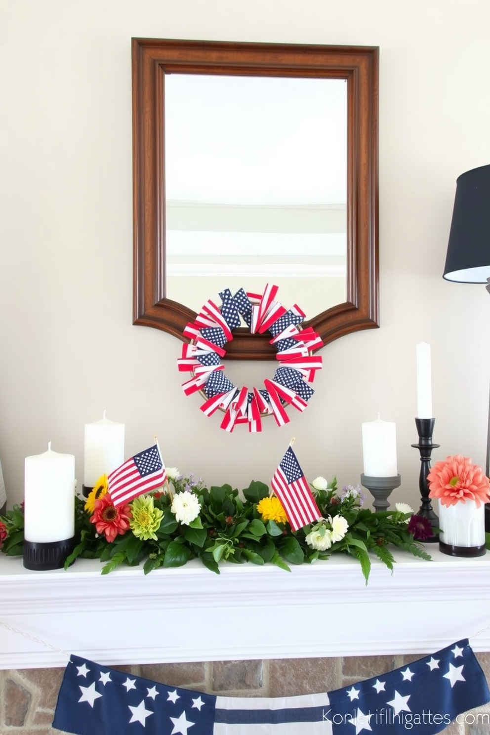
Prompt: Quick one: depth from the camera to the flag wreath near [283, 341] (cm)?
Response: 148.7 cm

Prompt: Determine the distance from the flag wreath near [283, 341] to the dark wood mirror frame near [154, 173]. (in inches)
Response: 17.7 in

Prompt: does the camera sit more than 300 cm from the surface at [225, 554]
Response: no

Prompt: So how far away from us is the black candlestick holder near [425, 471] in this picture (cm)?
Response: 142.9 cm

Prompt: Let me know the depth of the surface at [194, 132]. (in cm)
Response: 156.5 cm

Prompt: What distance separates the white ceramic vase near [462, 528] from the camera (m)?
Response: 1.351 m

